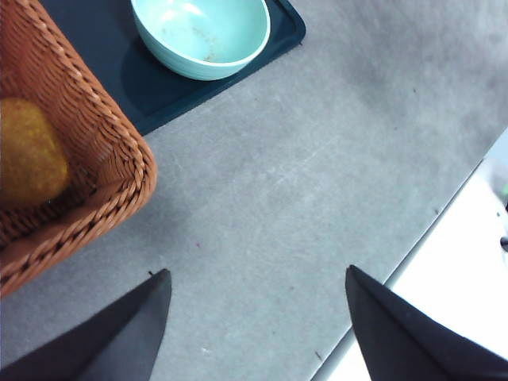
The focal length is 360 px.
[request] In cm, how far is the dull brown oval fruit from the fingertips along x, y and z, given camera axes x right, y down, z forward? Positive values mean it lies in that axis's positive direction from the fingertips.
[reply] [-14.0, -4.7, 10.0]
